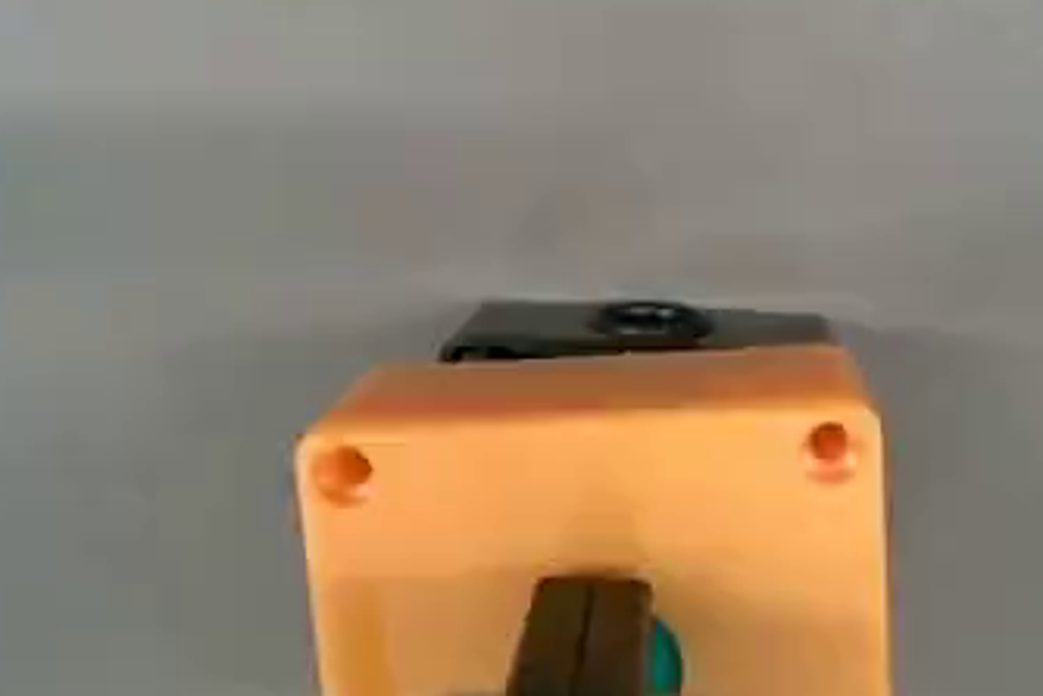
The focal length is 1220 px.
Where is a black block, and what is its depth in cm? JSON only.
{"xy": [548, 326], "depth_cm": 22.2}
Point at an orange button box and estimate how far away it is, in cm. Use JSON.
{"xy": [407, 529], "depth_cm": 16.0}
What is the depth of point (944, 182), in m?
0.229
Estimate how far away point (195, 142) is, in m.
0.232
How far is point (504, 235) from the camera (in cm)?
23.3
